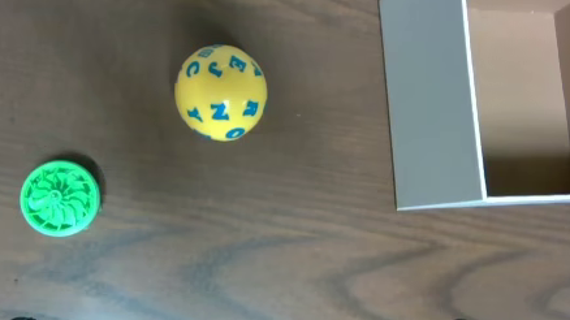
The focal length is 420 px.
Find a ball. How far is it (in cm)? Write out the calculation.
Position in the image: (221, 81)
Edges: (206, 137), (235, 48)
Size in the image = √((235 - 206)² + (137 - 48)²) = 94 px
Actual size ≈ 6.2 cm
Depth = focal length · actual size / size in the image = 420 · 6.2 / 94 = 27.7 cm
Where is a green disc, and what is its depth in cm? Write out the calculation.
Position in the image: (59, 191)
Edges: (20, 198), (99, 198)
Size in the image = 99 - 20 = 79 px
Actual size ≈ 5.2 cm
Depth = focal length · actual size / size in the image = 420 · 5.2 / 79 = 27.6 cm
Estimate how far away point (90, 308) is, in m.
0.306
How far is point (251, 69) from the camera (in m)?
0.282
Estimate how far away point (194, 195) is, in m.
0.327
